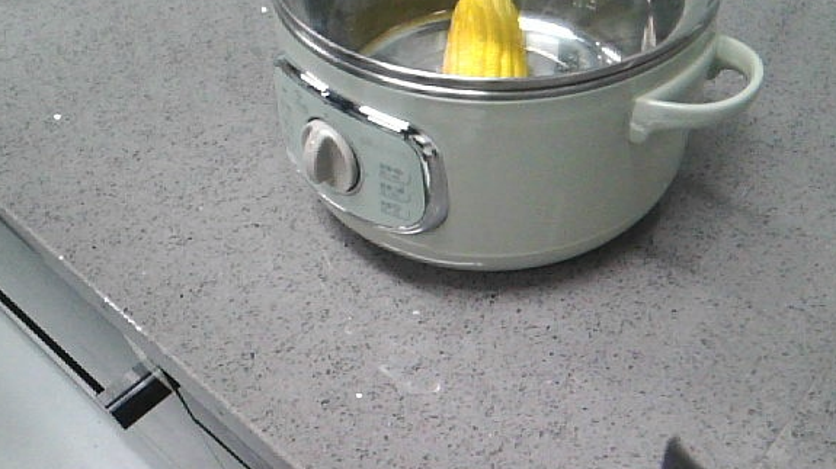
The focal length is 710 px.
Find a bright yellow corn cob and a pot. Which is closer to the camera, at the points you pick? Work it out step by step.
Bright yellow corn cob: pixel (486, 47), depth ≈ 40.5 cm
Pot: pixel (463, 173), depth ≈ 34.4 cm
Comparison: 34.4 < 40.5
Closer to the camera: pot
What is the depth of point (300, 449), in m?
0.362
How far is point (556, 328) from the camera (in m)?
0.404
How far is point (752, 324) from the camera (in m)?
0.402
